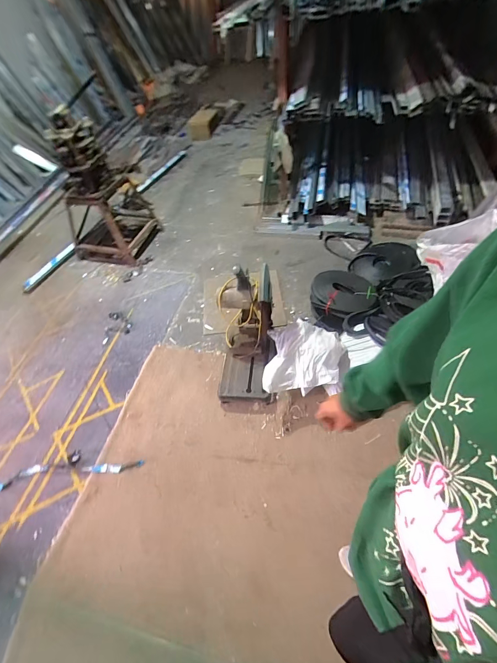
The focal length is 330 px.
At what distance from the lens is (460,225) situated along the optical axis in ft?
4.051

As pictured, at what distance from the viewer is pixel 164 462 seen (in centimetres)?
149.5

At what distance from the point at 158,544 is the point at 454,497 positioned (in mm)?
1317

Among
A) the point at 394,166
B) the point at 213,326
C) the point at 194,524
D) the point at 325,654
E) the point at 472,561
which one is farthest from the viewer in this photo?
the point at 394,166

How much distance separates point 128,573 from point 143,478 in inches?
13.56

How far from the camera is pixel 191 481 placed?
4.674 ft

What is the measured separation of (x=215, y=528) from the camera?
131.3 centimetres

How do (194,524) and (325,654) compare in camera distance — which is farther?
(194,524)

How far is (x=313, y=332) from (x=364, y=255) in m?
0.813

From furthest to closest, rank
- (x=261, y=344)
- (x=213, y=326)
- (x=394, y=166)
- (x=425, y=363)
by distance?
(x=394, y=166), (x=213, y=326), (x=261, y=344), (x=425, y=363)

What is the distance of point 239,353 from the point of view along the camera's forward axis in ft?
5.740

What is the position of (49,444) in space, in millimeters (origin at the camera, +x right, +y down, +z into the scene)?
(-955, 542, 1584)

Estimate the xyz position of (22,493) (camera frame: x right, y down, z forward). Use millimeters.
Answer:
(-1016, 730, 1487)

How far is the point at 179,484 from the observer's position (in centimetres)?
141.6

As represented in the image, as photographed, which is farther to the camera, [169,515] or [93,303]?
[93,303]

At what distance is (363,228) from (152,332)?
1.647 meters

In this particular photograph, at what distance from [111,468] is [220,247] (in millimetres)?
1709

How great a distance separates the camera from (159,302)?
88.27 inches

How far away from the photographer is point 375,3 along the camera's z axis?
4.865 feet

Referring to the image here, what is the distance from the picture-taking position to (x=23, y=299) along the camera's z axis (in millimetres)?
2375

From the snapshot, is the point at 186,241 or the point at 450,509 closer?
the point at 450,509

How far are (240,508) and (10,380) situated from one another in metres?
1.561

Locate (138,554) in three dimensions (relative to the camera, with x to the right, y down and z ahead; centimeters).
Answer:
(-40.6, 82.6, 122.2)
